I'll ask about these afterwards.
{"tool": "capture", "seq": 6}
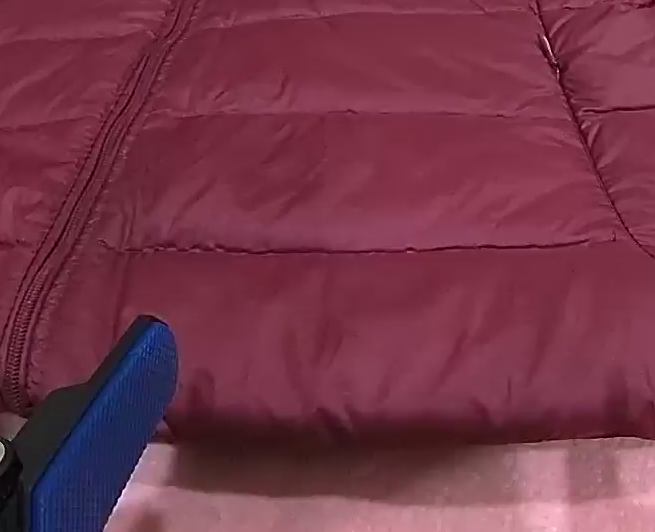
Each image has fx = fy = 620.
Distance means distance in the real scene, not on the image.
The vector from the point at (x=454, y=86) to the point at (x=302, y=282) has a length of 4 inches.
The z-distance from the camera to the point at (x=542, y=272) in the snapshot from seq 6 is 7 inches.
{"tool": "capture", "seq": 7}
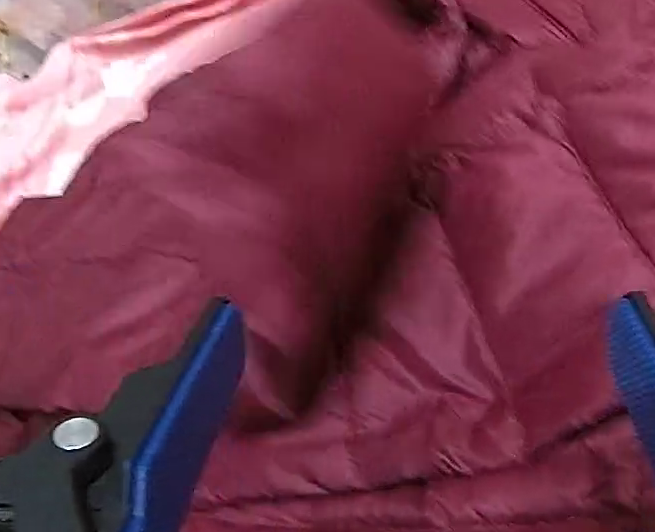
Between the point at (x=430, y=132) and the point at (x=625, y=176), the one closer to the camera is the point at (x=625, y=176).
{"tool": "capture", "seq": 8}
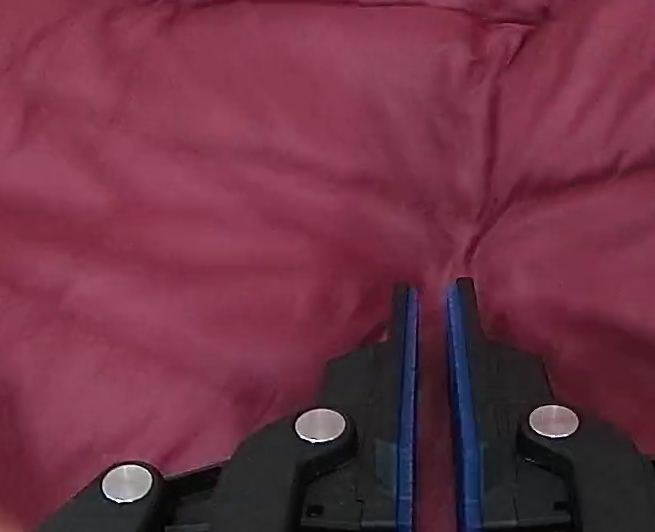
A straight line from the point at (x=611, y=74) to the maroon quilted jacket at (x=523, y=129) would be 1 inch long.
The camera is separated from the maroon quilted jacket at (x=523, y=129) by 6 inches.
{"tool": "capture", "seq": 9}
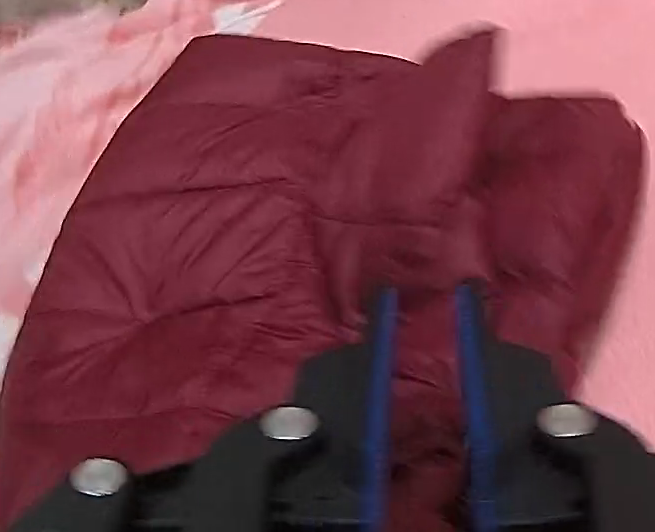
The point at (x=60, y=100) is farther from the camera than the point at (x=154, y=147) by 12 inches.
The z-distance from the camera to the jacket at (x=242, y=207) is 10 inches.
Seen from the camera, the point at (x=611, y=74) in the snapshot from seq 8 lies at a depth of 5 inches.
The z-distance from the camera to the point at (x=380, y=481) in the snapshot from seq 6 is 7 inches.
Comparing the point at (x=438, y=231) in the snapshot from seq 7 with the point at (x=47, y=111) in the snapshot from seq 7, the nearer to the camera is the point at (x=438, y=231) in the snapshot from seq 7.
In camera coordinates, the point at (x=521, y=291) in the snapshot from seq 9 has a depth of 8 inches.
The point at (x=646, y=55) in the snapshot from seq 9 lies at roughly 13 inches from the camera.
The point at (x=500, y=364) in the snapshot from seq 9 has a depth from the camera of 4 inches.
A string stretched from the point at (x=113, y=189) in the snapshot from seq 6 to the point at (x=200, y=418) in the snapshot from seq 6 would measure 3 inches.
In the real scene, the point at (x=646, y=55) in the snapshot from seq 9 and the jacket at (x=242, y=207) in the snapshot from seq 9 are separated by 11 inches, point to point.
